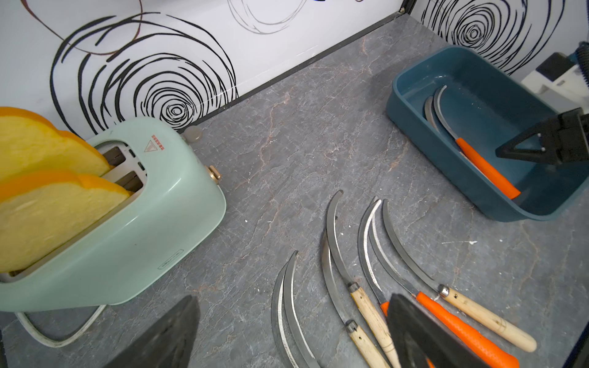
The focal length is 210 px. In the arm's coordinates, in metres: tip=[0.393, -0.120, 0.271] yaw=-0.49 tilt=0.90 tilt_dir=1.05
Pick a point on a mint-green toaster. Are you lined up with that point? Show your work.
Mint-green toaster: pixel (105, 266)
Spot straight below the gripper: (287, 291)
Error right in the image ~ -0.197 m
Error up in the image ~ 0.025 m
Image right, in the arm's axes = (cos(yaw), sin(yaw)) = (cos(-0.49), sin(-0.49)) = (0.882, -0.471)
Image up, in the arm's axes = (-sin(yaw), cos(yaw)) = (0.471, 0.882)
Move = error right * image right + error up * image up = -0.197 * (0.882, -0.471) + 0.025 * (0.471, 0.882) = (-0.162, 0.115) m
New position = tip + move = (0.393, -0.120) + (-0.162, 0.115) = (0.231, -0.005) m
Distance to move = sqrt((-0.162)**2 + 0.115**2) = 0.199 m
Lined up (within 0.02 m)? 0.199 >= 0.02, so no
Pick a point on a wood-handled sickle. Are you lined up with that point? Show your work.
Wood-handled sickle: pixel (487, 318)
Spot straight below the gripper: (287, 291)
Error right in the image ~ 0.305 m
Error up in the image ~ -0.034 m
Image right, in the arm's axes = (cos(yaw), sin(yaw)) = (cos(-0.49), sin(-0.49)) = (0.882, -0.471)
Image up, in the arm's axes = (-sin(yaw), cos(yaw)) = (0.471, 0.882)
Move = error right * image right + error up * image up = 0.305 * (0.882, -0.471) + (-0.034) * (0.471, 0.882) = (0.253, -0.174) m
New position = tip + move = (0.393, -0.120) + (0.253, -0.174) = (0.646, -0.294) m
Distance to move = sqrt(0.253**2 + (-0.174)**2) = 0.307 m
Lined up (within 0.02 m)? 0.307 >= 0.02, so no
